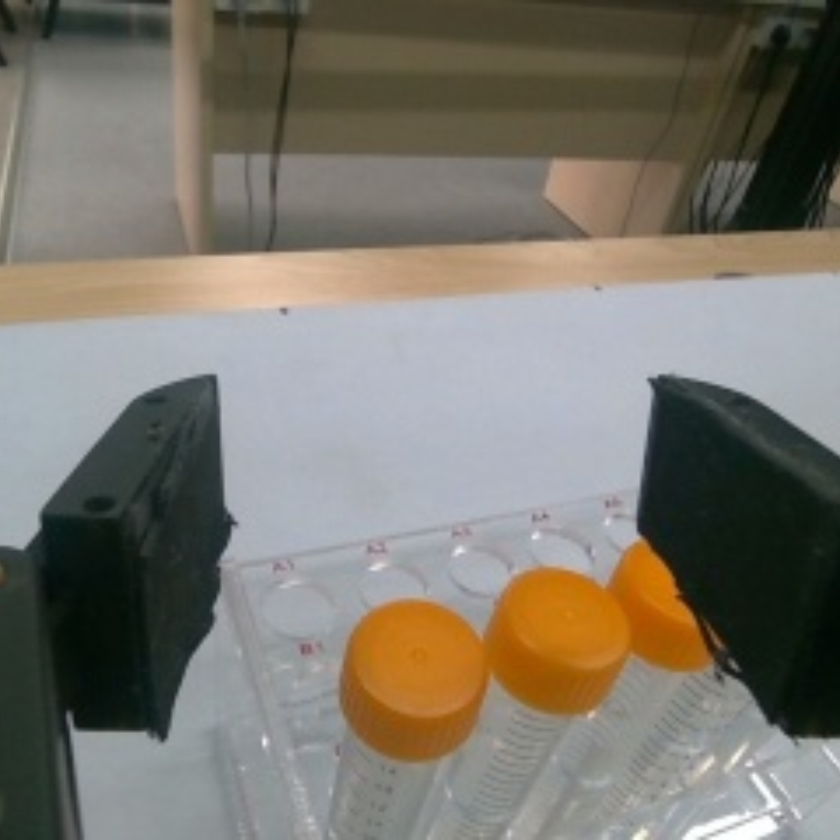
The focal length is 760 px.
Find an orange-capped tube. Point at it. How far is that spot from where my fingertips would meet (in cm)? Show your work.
Where the fingertips would meet: pixel (420, 469), depth ≈ 11.4 cm
Orange-capped tube: pixel (414, 656), depth ≈ 10.9 cm
Forward = object depth - fingertip depth = 10.9 - 11.4 = -0.5 cm
Right of the fingertips ≈ -0.1 cm
Down from the fingertips ≈ 2.7 cm
Distance = sqrt(forward^2 + right^2 + down^2) = sqrt((-0.5)^2 + (-0.1)^2 + 2.7^2) = 2.7 cm
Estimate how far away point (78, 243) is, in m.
1.872
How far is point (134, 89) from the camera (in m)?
2.870
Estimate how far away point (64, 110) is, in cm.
261.3
